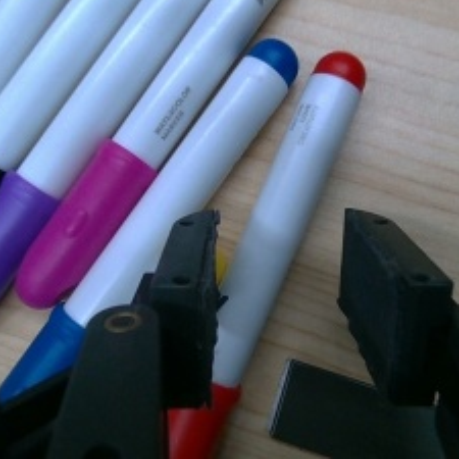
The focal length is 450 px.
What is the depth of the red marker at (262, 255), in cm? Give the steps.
Physical span ≈ 1.4 cm
Opposite edges: (239, 246), (288, 266)
Span in the image = sqrt((288 - 239)^2 + (266 - 246)^2) = 53 px
Depth = focal length * physical span / span in the image = 450 * 1.4 / 53 = 11.9 cm
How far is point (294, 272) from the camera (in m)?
0.121
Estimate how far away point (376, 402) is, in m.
0.111
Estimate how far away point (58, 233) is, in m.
0.113
